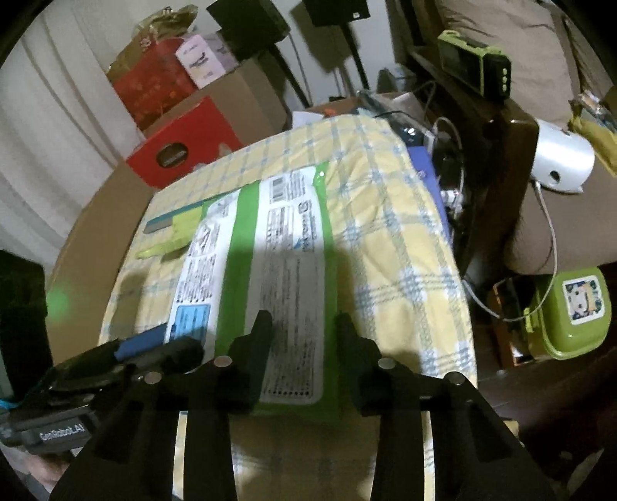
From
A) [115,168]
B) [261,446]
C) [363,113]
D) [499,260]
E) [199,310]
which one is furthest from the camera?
[363,113]

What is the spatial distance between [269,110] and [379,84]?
507 millimetres

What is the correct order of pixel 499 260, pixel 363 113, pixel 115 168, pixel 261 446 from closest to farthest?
1. pixel 261 446
2. pixel 115 168
3. pixel 499 260
4. pixel 363 113

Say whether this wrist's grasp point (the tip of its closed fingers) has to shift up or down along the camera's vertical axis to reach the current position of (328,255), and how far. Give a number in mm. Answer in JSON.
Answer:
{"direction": "up", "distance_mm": 36}

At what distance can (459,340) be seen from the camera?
4.01 inches

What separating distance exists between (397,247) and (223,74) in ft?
2.14

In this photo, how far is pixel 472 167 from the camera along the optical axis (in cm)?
28.7

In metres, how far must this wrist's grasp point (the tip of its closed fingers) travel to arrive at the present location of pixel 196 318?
0.07

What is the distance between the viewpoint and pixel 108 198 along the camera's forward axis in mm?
262

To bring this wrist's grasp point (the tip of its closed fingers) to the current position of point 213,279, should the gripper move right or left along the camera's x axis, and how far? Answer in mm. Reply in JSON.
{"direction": "left", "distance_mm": 63}

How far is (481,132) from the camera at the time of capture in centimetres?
22.8

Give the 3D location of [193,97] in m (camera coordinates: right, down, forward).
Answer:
(-0.297, -0.424, 0.484)

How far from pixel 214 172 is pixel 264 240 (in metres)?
0.20

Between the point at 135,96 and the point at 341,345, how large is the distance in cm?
80.3

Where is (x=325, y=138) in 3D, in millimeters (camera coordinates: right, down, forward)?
(24, -127, 235)

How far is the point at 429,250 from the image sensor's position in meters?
0.13

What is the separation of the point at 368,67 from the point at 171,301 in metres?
1.00

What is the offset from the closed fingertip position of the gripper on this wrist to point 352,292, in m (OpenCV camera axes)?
(0.027, -0.015, 0.005)

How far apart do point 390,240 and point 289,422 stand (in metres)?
0.12

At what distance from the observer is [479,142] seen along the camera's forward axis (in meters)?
0.24

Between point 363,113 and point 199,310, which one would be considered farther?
point 363,113

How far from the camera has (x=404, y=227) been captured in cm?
14.3

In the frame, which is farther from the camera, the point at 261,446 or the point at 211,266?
the point at 211,266

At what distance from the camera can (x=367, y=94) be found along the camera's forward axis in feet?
1.62

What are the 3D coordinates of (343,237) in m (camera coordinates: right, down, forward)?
(0.027, -0.012, 0.158)

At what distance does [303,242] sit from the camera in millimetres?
152

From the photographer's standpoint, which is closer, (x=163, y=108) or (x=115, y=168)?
(x=115, y=168)
